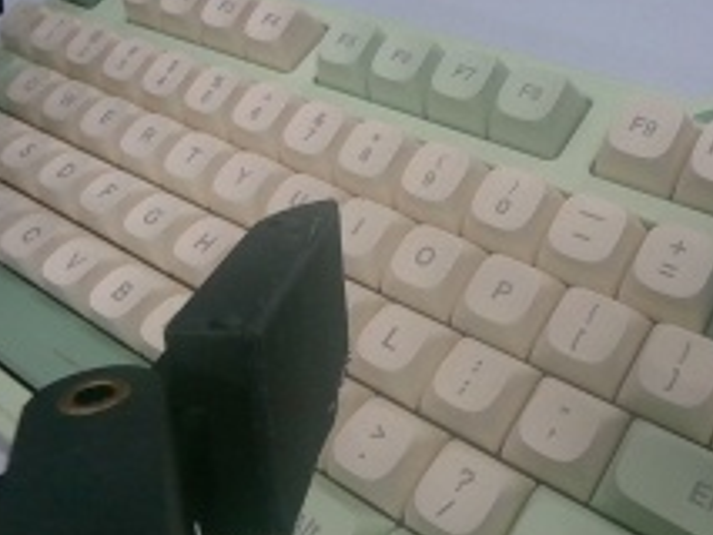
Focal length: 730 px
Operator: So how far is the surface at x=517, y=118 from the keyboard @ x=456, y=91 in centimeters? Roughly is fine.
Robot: 2 cm
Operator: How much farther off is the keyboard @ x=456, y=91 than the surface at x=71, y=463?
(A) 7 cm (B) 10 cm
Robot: B
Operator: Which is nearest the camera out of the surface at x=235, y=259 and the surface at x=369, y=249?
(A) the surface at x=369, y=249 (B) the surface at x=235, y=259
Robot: B
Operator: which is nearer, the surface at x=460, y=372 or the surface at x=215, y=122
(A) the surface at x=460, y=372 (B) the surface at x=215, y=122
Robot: A
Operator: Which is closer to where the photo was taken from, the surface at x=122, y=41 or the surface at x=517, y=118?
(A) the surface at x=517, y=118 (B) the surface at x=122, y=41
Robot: A
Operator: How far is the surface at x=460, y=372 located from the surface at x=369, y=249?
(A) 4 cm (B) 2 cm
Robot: A
